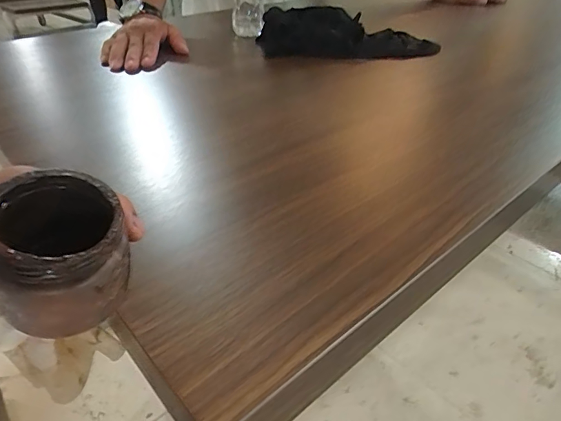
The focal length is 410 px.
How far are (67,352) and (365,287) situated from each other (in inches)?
8.37

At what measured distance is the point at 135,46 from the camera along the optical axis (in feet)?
2.081

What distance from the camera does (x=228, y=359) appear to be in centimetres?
21.3

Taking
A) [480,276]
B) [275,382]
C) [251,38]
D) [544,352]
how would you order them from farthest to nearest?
[480,276]
[544,352]
[251,38]
[275,382]

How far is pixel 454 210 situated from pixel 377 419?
3.621 ft

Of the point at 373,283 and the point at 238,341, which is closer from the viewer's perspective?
the point at 238,341

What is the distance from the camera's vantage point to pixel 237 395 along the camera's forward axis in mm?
196

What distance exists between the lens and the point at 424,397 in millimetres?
1286

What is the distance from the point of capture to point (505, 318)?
1.526 m

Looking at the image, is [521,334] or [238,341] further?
[521,334]

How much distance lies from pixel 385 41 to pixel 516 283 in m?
1.353

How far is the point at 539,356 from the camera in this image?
4.679ft

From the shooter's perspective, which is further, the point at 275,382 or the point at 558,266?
the point at 558,266

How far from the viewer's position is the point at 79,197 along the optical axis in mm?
191

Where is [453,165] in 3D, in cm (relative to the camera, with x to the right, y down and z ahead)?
(15.6, -4.1, 38.1)

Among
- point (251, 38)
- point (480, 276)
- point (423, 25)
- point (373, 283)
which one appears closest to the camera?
point (373, 283)

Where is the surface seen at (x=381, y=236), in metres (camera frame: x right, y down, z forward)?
(0.073, 0.018, 0.303)

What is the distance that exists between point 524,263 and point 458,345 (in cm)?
57.8

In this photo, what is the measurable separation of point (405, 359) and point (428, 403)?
15.2 cm

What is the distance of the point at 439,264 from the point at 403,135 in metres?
0.187

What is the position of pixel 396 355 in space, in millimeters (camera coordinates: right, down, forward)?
(383, 482, 1393)

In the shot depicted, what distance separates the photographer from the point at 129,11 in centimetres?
73.7

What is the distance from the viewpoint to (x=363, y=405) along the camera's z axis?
1.255m
